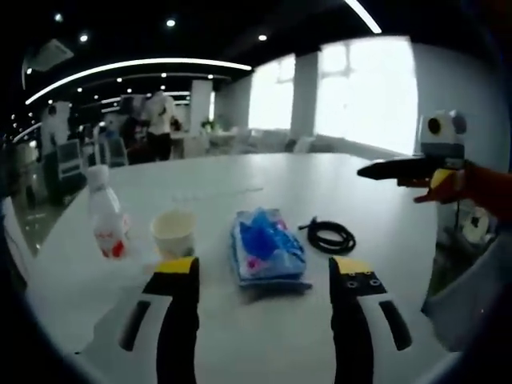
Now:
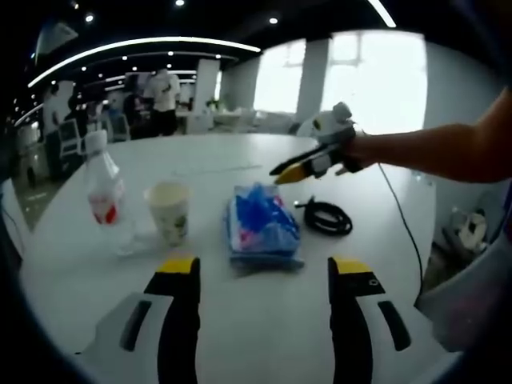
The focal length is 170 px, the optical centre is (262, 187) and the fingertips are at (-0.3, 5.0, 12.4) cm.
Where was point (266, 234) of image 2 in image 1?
[273, 259]
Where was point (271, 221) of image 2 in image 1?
[277, 246]
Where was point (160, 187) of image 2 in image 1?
[165, 218]
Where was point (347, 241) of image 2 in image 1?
[351, 256]
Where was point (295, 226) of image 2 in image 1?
[300, 248]
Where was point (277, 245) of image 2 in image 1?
[284, 270]
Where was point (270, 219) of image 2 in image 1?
[275, 244]
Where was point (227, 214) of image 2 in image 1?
[233, 241]
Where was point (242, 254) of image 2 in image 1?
[250, 281]
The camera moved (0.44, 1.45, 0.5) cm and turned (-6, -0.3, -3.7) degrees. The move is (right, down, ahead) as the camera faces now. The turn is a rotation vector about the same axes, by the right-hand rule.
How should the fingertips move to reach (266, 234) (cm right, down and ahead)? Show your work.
Match in image 1: (273, 259)
Lens distortion: small
Corrected for the turn = (273, 259) rotated by (6, 0.3, 3.7) degrees = (270, 239)
Disparity in y = 239 - 234 = 5 px, too small to triangulate
Depth by eye ≈ 21.4 cm
Right of the camera = (x - centre x) * depth / focal length = (266 - 262) * 21.4 / 170 = 0.5 cm
Down from the camera = (y - centre y) * depth / focal length = (234 - 187) * 21.4 / 170 = 5.9 cm
Offset = (right, down, depth) - fingertips = (0.5, 5.9, 21.4) - (-0.3, 5.0, 12.4) = (0.8, 0.9, 9.0) cm
If I closed now, would that point be between the fingertips? no
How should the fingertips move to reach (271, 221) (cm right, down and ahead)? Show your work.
Match in image 1: (277, 246)
Lens distortion: small
Corrected for the turn = (277, 246) rotated by (6, 0.3, 3.7) degrees = (274, 228)
Disparity in y = 228 - 221 = 7 px, too small to triangulate
Depth by eye ≈ 21.9 cm
Right of the camera = (x - centre x) * depth / focal length = (271 - 262) * 21.9 / 170 = 1.2 cm
Down from the camera = (y - centre y) * depth / focal length = (221 - 187) * 21.9 / 170 = 4.4 cm
Offset = (right, down, depth) - fingertips = (1.2, 4.4, 21.9) - (-0.3, 5.0, 12.4) = (1.5, -0.6, 9.5) cm
If I closed now, would that point be between the fingertips? no
